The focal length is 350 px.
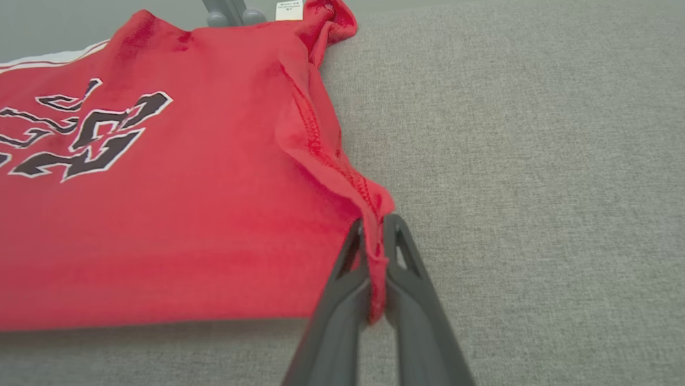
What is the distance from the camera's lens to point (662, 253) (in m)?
0.152

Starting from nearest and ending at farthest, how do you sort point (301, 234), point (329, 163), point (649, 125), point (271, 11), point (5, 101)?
point (329, 163)
point (301, 234)
point (649, 125)
point (5, 101)
point (271, 11)

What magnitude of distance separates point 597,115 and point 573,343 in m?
0.143

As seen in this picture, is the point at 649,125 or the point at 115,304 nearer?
the point at 115,304

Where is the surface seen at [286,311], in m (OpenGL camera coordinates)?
(-0.024, -0.053, -0.153)

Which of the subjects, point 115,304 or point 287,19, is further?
point 287,19

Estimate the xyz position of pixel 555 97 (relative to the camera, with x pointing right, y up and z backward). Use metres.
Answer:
(0.140, 0.062, -0.216)

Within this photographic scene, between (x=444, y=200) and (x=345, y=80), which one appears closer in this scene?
(x=444, y=200)

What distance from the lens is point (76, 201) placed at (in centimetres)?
20.6

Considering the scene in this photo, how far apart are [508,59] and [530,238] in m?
0.146

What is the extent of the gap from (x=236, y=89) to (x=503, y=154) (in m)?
0.183

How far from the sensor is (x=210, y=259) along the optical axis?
0.172 m

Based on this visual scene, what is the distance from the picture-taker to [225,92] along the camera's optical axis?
0.811ft

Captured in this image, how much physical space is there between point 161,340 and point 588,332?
19.7 centimetres

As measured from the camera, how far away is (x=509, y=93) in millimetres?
224

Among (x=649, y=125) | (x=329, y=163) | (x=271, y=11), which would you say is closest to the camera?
(x=329, y=163)

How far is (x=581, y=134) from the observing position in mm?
197

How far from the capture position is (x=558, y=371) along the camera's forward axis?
13.5cm

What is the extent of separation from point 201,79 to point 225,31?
2.76 inches

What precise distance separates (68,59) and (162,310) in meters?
0.288

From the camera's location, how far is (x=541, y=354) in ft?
0.458

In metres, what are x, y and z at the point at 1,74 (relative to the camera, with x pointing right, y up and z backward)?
(-0.314, 0.109, -0.324)

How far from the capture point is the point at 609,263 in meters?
0.154
